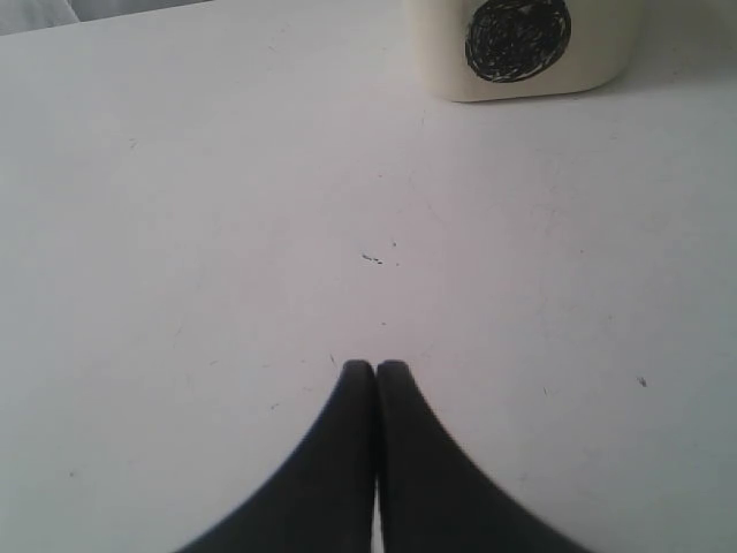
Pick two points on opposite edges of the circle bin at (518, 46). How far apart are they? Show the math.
Real size ≈ 14.0 cm
Opposite edges: (416, 50), (631, 50)
Apparent size = 631 − 416 = 215 px
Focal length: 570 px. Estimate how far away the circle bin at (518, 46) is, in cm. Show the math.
Distance from the camera = focal length × real size / apparent size = 570 × 14.0 / 215 = 37.1 cm
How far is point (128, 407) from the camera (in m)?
0.272
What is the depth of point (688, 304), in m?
0.263
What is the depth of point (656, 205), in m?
0.312
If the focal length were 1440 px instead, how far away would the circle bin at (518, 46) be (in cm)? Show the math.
Distance from the camera = focal length × real size / apparent size = 1440 × 14.0 / 215 = 93.8 cm
